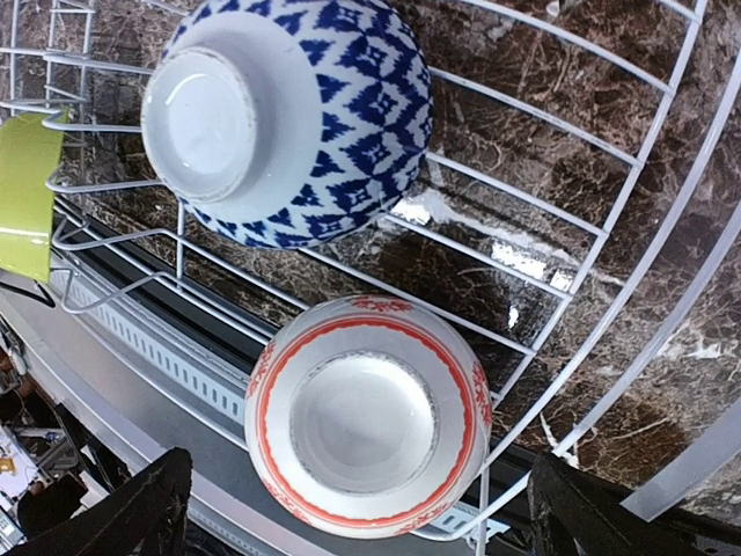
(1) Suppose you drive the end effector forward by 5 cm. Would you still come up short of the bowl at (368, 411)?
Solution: Nope
